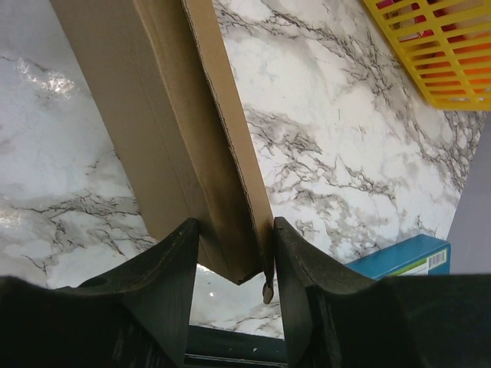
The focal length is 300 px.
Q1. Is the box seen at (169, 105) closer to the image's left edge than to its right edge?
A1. yes

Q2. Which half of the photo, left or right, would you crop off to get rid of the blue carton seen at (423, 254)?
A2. right

